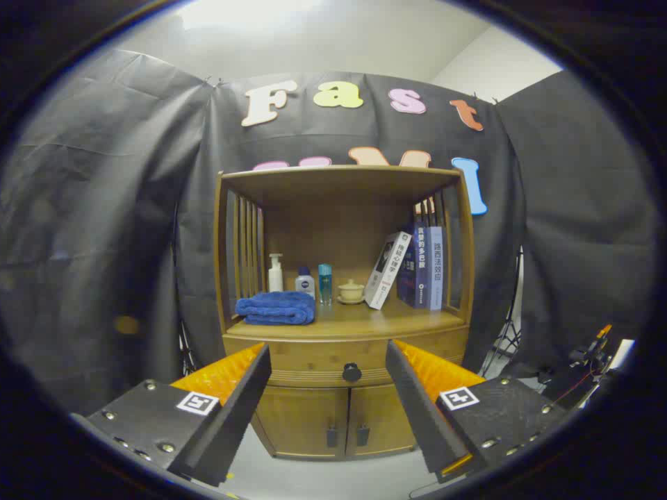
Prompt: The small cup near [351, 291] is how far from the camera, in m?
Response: 0.680 meters.

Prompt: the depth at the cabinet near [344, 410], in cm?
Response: 40.2 centimeters.

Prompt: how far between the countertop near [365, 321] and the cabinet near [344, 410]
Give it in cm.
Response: 26.1 centimeters.

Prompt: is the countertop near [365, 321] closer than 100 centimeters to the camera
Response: Yes.

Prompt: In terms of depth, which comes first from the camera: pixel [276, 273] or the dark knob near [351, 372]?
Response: The dark knob near [351, 372].

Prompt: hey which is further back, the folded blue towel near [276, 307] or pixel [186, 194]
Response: Pixel [186, 194].

